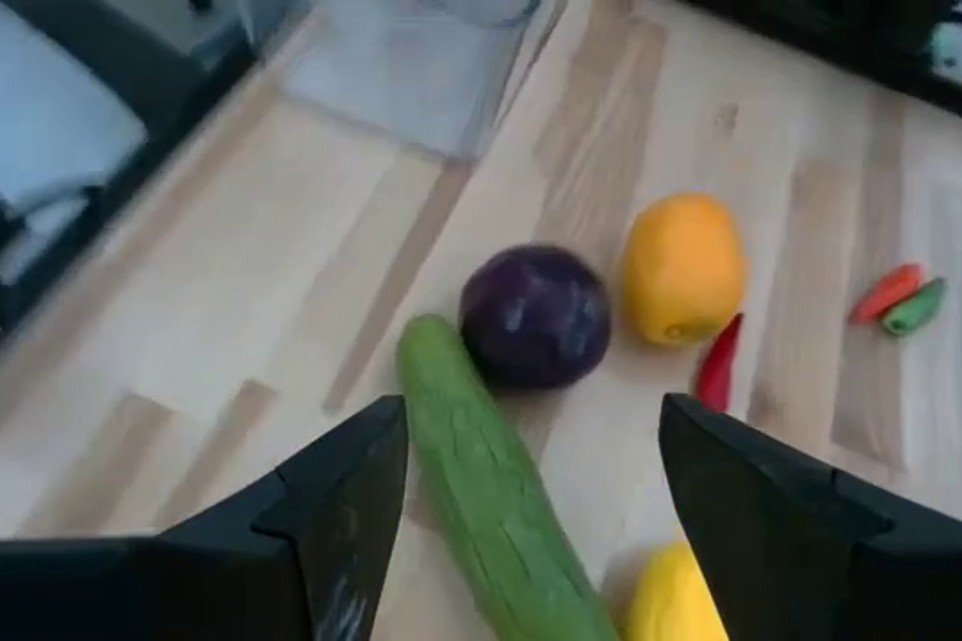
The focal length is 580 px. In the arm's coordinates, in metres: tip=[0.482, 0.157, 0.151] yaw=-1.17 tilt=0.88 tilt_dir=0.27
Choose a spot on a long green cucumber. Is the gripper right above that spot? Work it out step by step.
Long green cucumber: pixel (483, 472)
Where the gripper would land: (461, 534)
Offset right in the picture ≈ 0.007 m
Offset up in the picture ≈ 0.021 m
Picture right, in the arm's axes = (cos(yaw), sin(yaw)) = (cos(-1.17), sin(-1.17)) = (0.390, -0.921)
Picture up, in the arm's axes = (-sin(yaw), cos(yaw)) = (0.921, 0.390)
Move = offset right × picture right + offset up × picture up = 0.007 × (0.390, -0.921) + 0.021 × (0.921, 0.390) = (0.022, 0.002) m
Target = tip + move = (0.482, 0.157) + (0.022, 0.002) = (0.504, 0.159) m
Length of the move = √(0.022² + 0.002²) = 0.022 m
Lined up (within 0.02 m)? 0.022 ≥ 0.02, so no
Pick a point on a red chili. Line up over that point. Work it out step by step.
Red chili: pixel (718, 362)
Where the gripper would land: (461, 534)
Offset right in the picture ≈ 0.126 m
Offset up in the picture ≈ 0.085 m
Picture right, in the arm's axes = (cos(yaw), sin(yaw)) = (cos(-1.17), sin(-1.17)) = (0.390, -0.921)
Picture up, in the arm's axes = (-sin(yaw), cos(yaw)) = (0.921, 0.390)
Move = offset right × picture right + offset up × picture up = 0.126 × (0.390, -0.921) + 0.085 × (0.921, 0.390) = (0.127, -0.083) m
Target = tip + move = (0.482, 0.157) + (0.127, -0.083) = (0.609, 0.074) m
Length of the move = √(0.127² + (-0.083)²) = 0.152 m
Lined up before the move (within 0.02 m)? 0.152 ≥ 0.02, so no
